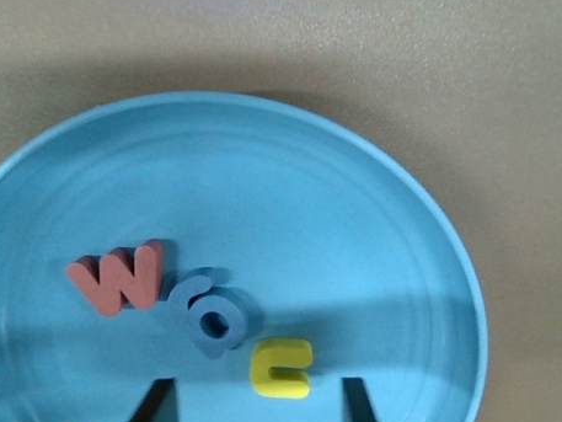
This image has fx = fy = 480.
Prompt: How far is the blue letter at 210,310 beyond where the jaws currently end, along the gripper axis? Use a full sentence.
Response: The forward offset of the blue letter at 210,310 from the gripper's fingertips along the gripper's axis is 1.6 cm.

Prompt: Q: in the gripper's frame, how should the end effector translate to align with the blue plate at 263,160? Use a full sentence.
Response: Aligning the claw with the blue plate at 263,160 in the gripper frame takes 0.2 cm to the right and 8.1 cm up.

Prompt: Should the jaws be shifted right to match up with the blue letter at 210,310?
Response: no

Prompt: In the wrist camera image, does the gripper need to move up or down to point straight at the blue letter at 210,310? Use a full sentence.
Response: Going by the hand-eye camera, the hand must shift toward the blue letter at 210,310 up.

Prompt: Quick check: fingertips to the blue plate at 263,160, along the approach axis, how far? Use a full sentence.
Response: For the fingertips to be even with the blue plate at 263,160, the arm must advance 1.2 cm.

